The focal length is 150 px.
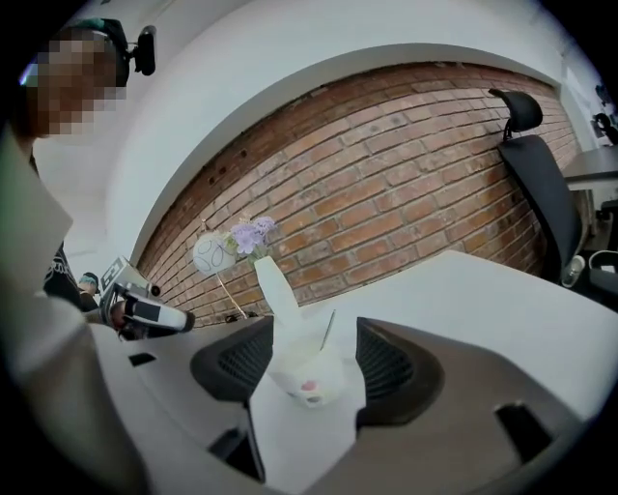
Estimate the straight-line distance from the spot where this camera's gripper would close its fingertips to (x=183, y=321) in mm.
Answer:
149

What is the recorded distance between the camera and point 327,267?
476mm

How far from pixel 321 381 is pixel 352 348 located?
0.274ft

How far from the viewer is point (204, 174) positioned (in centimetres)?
56.0

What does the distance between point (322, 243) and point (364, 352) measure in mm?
401

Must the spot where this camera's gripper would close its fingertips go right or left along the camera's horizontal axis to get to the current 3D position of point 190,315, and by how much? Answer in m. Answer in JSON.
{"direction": "left", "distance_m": 0.142}

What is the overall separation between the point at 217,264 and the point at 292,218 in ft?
0.892

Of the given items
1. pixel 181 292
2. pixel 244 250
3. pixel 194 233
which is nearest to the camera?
pixel 244 250

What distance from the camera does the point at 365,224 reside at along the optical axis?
1.410 feet

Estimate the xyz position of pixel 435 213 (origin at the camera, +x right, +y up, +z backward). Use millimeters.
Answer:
(394, 106, -371)

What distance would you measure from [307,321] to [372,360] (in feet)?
1.207

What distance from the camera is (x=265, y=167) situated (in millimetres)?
485

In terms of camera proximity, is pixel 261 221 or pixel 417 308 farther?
pixel 261 221

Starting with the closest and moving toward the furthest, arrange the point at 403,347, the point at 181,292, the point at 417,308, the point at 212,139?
the point at 403,347 → the point at 417,308 → the point at 212,139 → the point at 181,292

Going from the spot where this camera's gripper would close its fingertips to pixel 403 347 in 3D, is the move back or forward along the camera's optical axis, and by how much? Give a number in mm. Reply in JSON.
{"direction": "back", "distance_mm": 57}

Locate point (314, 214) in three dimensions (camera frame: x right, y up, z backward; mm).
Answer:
(12, 106, -464)

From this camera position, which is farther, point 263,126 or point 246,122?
point 263,126

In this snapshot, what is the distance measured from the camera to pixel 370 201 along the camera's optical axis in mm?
417

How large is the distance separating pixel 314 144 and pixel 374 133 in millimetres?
201

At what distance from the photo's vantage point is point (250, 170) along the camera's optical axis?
50.0cm

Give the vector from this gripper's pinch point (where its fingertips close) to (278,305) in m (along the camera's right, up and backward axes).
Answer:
(-0.081, -0.107, -0.275)

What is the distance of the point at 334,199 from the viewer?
17.44 inches

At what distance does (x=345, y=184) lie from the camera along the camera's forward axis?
0.428 metres

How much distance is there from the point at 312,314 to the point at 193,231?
2.256 ft

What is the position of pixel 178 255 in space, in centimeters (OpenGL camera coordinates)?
(-77.6, -5.1, -68.4)

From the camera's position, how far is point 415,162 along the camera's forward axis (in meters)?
0.365

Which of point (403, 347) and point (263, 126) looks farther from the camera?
point (263, 126)
